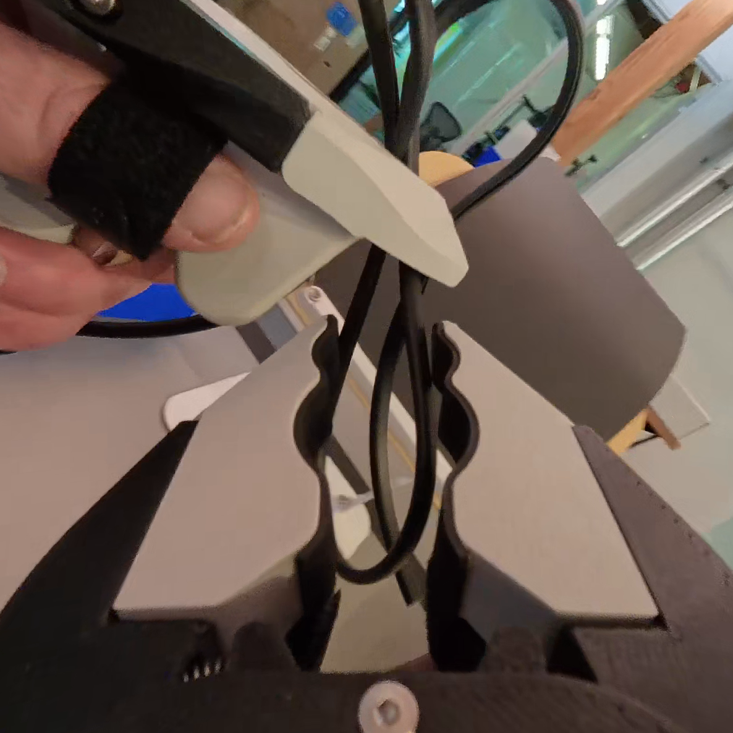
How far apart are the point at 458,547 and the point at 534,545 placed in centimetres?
1.1

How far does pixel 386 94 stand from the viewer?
12.0cm

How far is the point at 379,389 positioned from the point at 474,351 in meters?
0.036

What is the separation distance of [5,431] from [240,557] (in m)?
0.360

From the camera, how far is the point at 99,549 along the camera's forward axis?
7.1cm

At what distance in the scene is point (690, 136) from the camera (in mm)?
3361

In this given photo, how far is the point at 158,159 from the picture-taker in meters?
0.097

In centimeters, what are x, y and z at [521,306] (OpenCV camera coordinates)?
(14.9, -5.6, 46.4)

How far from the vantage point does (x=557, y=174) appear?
605mm

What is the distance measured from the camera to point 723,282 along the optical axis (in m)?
3.898

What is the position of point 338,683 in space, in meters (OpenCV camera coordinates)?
(-0.003, 0.033, 0.052)

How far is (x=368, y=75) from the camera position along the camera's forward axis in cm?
485.7

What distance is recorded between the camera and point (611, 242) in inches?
23.62

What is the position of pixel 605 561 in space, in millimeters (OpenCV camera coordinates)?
(34, 27, 67)

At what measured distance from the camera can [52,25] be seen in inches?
3.99

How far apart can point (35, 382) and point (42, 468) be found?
7.3 cm

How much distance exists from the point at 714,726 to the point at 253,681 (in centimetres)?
4.9

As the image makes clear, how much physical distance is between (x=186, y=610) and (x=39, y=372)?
1.313 feet
